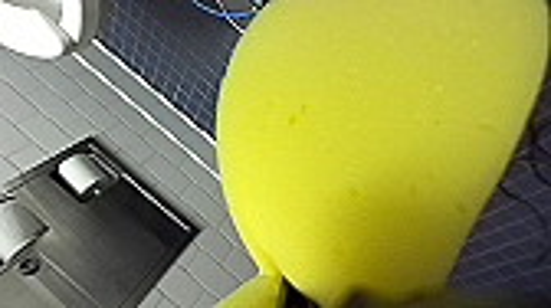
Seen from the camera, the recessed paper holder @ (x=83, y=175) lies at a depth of 31.7 inches.
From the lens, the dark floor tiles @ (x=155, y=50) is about 38.0 inches away.
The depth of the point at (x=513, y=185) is 24.8 inches.
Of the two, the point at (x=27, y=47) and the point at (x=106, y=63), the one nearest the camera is the point at (x=27, y=47).
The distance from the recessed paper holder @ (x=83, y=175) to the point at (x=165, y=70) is 17.0 inches.
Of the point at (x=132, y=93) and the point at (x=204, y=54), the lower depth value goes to the point at (x=204, y=54).
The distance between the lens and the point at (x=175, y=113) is 41.8 inches.
